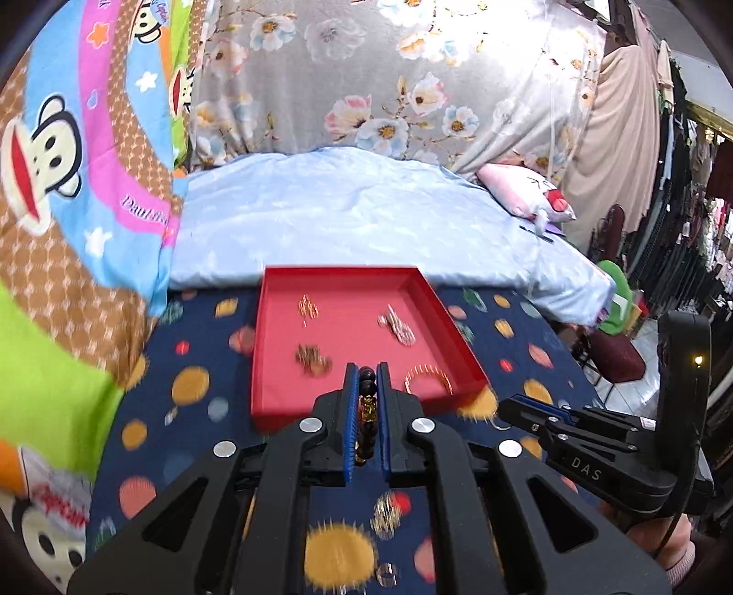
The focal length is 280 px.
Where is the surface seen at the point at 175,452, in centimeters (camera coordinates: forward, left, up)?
(19.9, 18.9, -15.3)

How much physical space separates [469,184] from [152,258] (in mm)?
1186

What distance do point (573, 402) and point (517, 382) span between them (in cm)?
10.7

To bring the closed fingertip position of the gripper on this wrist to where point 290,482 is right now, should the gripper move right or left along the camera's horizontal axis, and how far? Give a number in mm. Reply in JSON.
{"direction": "left", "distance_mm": 18}

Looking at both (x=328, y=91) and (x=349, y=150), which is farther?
(x=349, y=150)

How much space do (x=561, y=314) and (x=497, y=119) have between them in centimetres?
91.3

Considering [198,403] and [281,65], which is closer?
[198,403]

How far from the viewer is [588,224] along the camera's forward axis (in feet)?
3.476

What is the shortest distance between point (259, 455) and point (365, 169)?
1.058 metres

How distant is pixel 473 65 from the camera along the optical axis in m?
0.790

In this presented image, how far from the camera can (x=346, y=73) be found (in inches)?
31.54

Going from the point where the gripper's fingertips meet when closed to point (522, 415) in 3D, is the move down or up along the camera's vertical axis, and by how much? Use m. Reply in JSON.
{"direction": "down", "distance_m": 0.046}

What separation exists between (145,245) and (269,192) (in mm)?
401

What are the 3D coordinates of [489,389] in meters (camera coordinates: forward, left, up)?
(0.327, -0.159, -0.119)

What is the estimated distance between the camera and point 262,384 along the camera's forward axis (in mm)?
288

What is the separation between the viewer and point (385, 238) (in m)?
0.556

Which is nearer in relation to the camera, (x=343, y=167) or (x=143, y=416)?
(x=143, y=416)

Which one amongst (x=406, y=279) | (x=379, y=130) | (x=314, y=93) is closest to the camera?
(x=406, y=279)

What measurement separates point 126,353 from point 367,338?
333 mm

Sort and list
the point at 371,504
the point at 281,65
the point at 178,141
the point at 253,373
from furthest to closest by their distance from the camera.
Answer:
1. the point at 281,65
2. the point at 178,141
3. the point at 253,373
4. the point at 371,504

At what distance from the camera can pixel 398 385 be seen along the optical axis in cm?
31.8

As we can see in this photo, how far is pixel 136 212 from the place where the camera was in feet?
1.248

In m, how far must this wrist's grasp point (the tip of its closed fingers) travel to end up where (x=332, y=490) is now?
0.163

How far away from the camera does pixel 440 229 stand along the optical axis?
0.660 meters

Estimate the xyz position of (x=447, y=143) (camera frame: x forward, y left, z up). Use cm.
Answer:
(106.5, -35.0, 67.2)

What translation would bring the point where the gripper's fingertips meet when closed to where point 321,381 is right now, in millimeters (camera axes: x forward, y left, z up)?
(175, 51, -60)

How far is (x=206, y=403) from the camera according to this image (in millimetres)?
254
